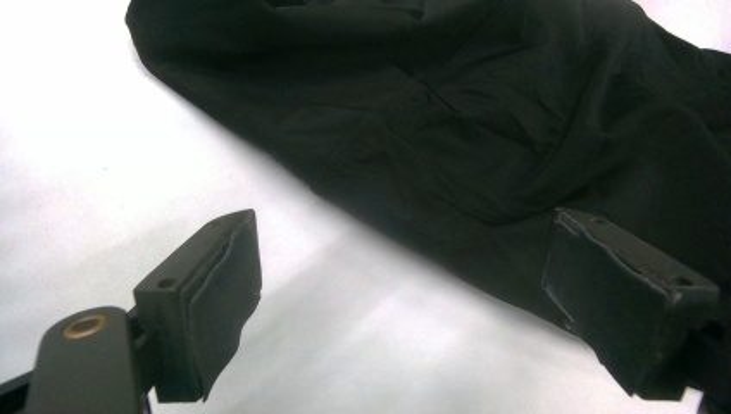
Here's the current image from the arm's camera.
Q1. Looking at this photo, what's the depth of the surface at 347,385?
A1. 12.3 centimeters

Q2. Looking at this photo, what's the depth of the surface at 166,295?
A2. 6.2 centimeters

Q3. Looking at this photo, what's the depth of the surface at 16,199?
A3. 13.0 centimeters

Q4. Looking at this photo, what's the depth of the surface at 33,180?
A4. 13.4 centimeters

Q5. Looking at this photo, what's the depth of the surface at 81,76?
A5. 15.8 centimeters

